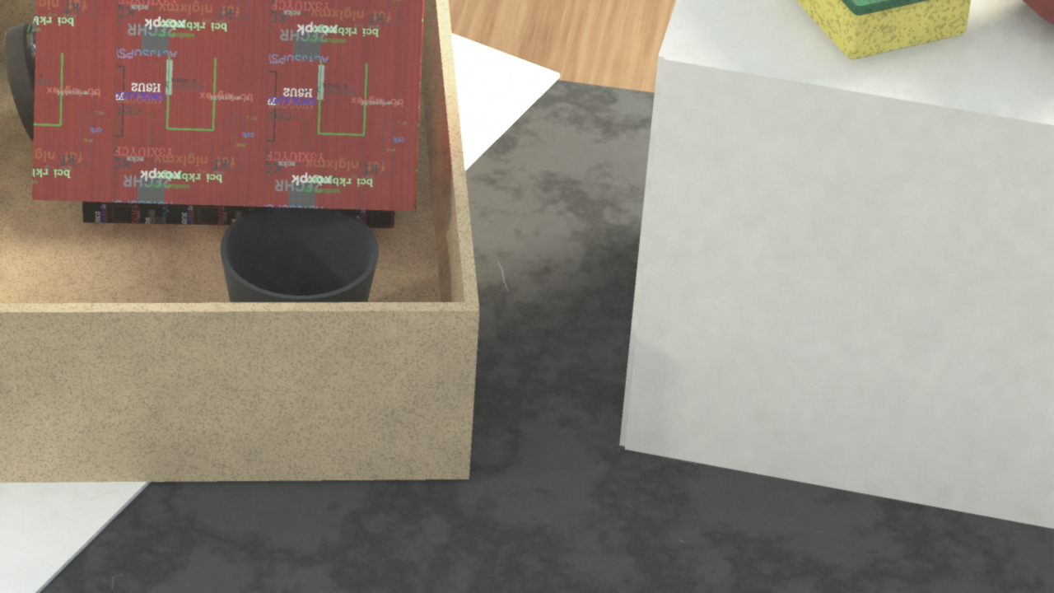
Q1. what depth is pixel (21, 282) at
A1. Pixel (21, 282) appears at a camera distance of 1.96 metres.

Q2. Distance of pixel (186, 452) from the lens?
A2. The z-distance from the camera to pixel (186, 452) is 1.83 metres.

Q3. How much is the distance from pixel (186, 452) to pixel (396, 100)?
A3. Going straight from pixel (186, 452) to pixel (396, 100) covers 0.23 metres.

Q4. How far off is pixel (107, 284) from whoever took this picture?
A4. Pixel (107, 284) is at a depth of 1.97 metres.

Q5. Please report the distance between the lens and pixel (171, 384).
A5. In camera coordinates, pixel (171, 384) has a depth of 1.80 metres.

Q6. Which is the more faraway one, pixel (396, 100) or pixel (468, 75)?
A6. Checking pixel (396, 100) against pixel (468, 75), the farther from the camera turns out to be pixel (468, 75).

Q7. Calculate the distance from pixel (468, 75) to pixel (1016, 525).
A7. From pixel (468, 75) to pixel (1016, 525) it is 0.50 metres.

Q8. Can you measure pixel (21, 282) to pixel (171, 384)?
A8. A string stretched from pixel (21, 282) to pixel (171, 384) would measure 0.20 metres.

